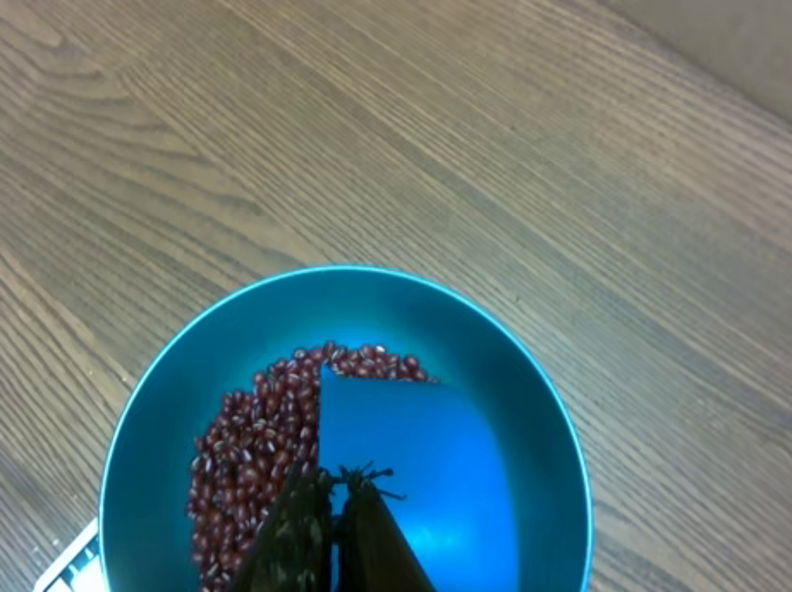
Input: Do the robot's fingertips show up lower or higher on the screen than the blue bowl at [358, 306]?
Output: lower
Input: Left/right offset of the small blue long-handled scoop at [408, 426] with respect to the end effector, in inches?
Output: 0.6in right
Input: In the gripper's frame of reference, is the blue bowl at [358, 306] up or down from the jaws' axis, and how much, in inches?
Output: 1.1in down
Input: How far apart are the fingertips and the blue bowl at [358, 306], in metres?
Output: 0.145m
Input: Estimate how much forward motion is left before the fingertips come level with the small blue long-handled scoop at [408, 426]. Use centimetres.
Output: 4.0cm
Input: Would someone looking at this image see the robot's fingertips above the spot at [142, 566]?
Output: yes
